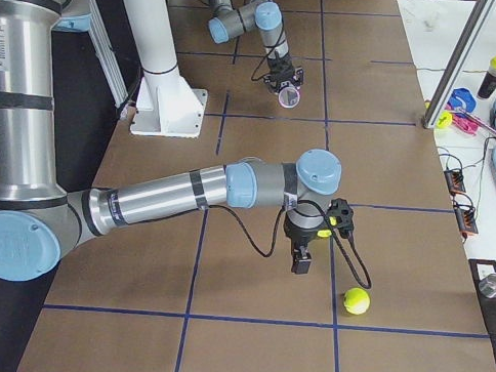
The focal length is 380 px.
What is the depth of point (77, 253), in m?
1.121
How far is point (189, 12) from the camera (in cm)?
191.4
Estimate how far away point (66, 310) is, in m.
1.031
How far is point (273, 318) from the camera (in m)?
1.019
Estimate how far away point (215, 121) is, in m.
1.457
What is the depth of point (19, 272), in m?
0.578
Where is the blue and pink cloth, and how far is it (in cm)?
(463, 98), 167.6 cm
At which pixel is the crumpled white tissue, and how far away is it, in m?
(424, 13), 2.107 m
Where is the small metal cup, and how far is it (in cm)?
(491, 286), 107.8 cm
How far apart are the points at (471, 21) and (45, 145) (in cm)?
118.8
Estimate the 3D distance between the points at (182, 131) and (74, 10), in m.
0.760
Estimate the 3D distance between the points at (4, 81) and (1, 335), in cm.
78.4
